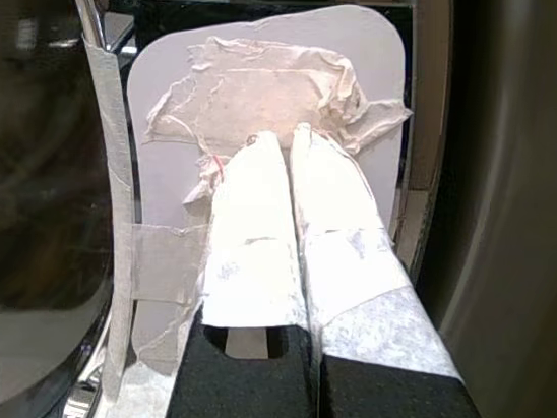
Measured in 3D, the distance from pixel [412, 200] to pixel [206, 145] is 4.3 cm.
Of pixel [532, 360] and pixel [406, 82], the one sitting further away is pixel [532, 360].
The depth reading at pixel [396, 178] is 13.3 cm.
